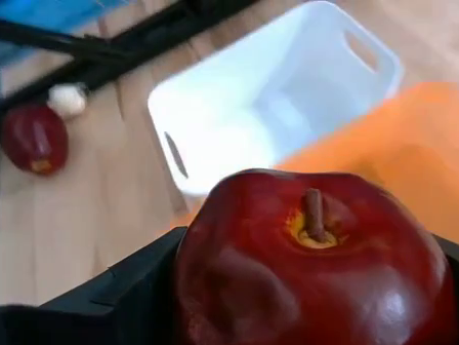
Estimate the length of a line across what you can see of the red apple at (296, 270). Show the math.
True span ≈ 6.1 cm
Endpoints: (175, 270), (449, 270)
Apparent span = 449 − 175 = 274 px
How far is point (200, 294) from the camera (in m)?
0.067
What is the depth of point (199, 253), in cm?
7.2
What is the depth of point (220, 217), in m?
0.076
